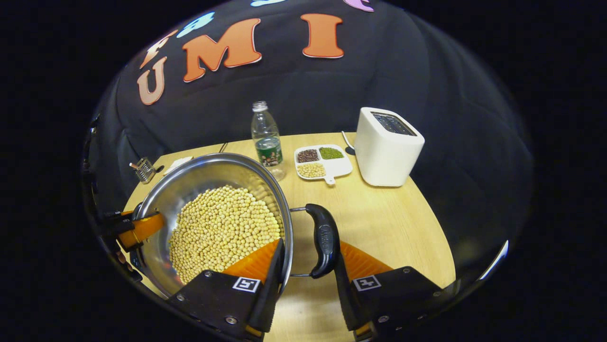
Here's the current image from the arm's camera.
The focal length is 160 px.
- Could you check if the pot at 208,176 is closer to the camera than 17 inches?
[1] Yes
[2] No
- [1]
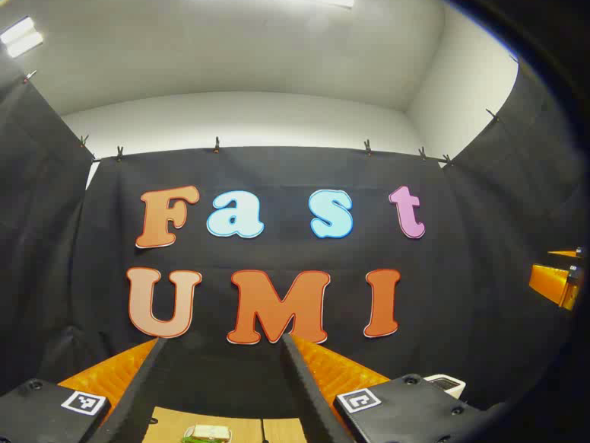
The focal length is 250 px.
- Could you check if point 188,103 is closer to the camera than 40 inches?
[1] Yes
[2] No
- [2]
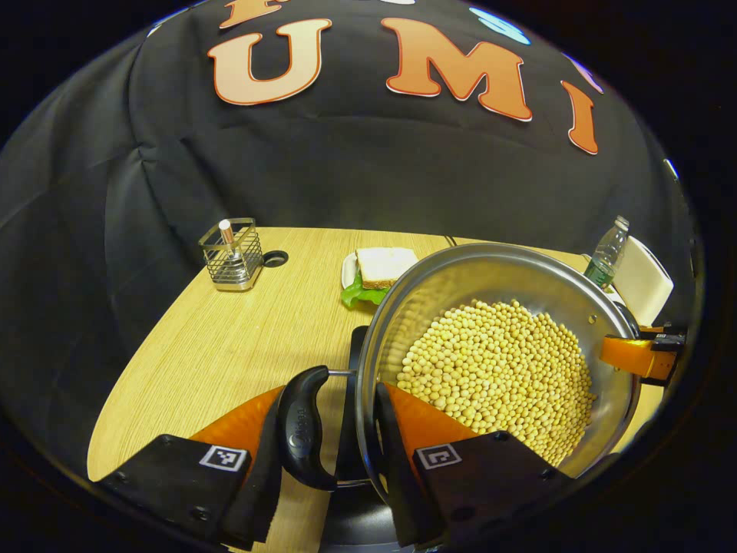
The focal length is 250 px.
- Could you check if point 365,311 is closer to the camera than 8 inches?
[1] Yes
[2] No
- [2]
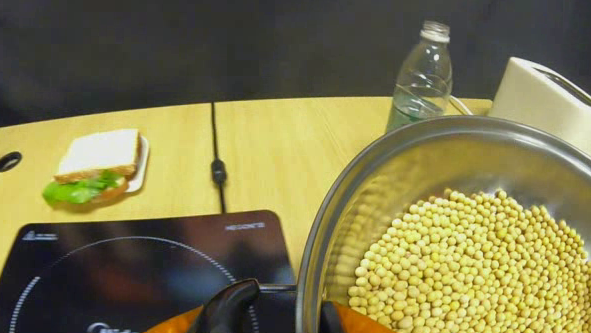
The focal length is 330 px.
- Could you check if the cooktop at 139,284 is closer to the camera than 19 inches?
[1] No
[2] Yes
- [2]
